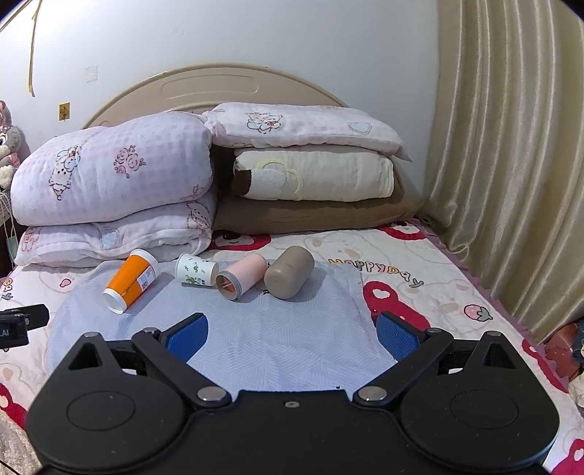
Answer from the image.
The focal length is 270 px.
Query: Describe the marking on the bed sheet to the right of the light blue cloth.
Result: Red hearts and small printed figures
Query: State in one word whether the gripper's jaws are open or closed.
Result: Open
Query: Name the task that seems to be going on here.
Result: Picking up or sorting cups
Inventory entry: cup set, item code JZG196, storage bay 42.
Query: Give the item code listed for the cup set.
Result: JZG196
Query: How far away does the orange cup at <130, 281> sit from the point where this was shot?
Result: The camera sees the orange cup at <130, 281> at a depth of 48.3 centimetres.
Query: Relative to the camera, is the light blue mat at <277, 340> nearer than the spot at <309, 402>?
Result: no
